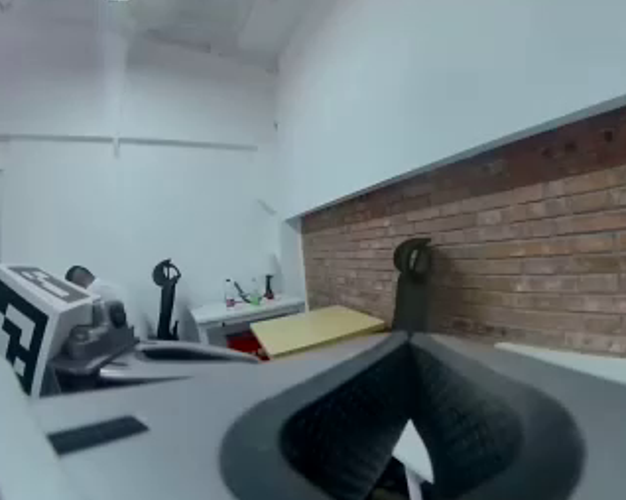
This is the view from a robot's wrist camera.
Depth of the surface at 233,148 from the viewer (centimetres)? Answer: 254.5
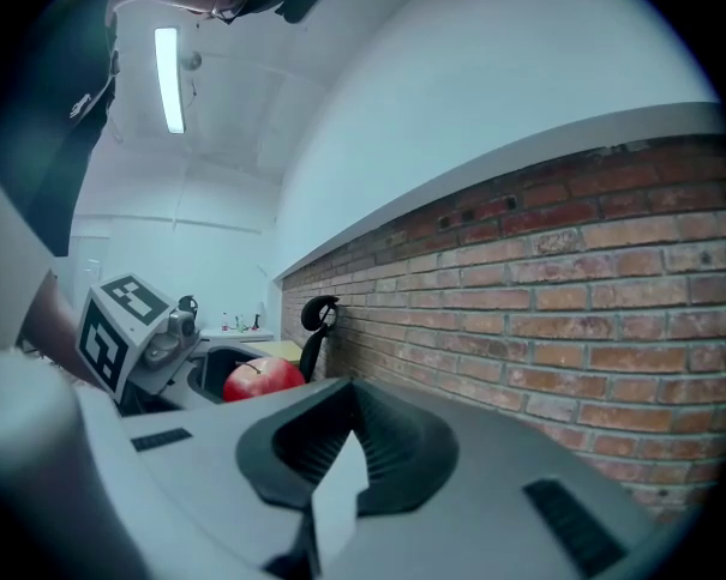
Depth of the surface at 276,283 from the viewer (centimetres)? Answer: 218.9
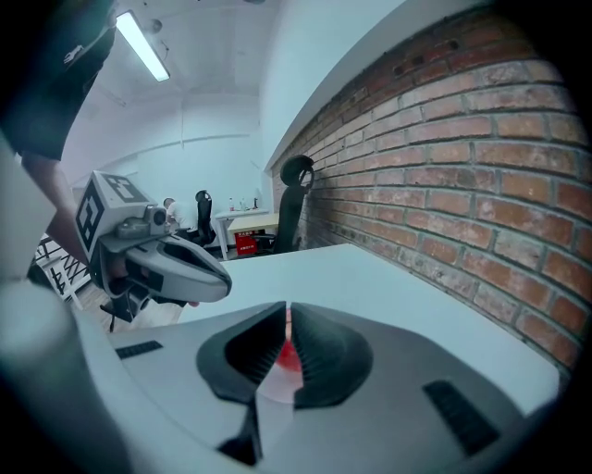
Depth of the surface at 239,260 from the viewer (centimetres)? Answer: 48.7
